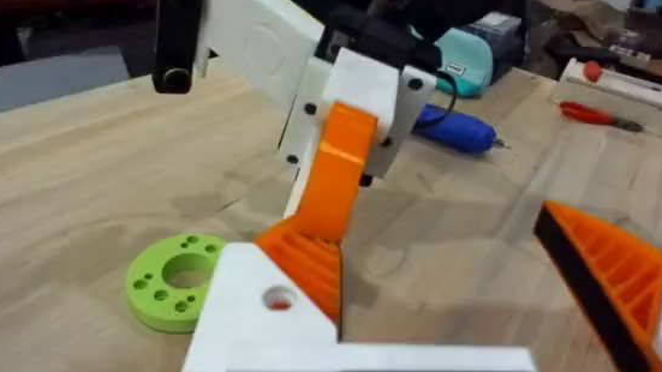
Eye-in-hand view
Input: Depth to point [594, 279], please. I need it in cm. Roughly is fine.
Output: 13 cm
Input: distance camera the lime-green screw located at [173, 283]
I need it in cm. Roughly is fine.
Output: 35 cm
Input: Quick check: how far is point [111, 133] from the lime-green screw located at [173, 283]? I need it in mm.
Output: 249 mm
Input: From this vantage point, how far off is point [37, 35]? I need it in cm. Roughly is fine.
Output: 152 cm
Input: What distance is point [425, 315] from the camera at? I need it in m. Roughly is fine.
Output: 0.35 m
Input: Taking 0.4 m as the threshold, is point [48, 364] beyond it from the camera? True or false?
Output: false
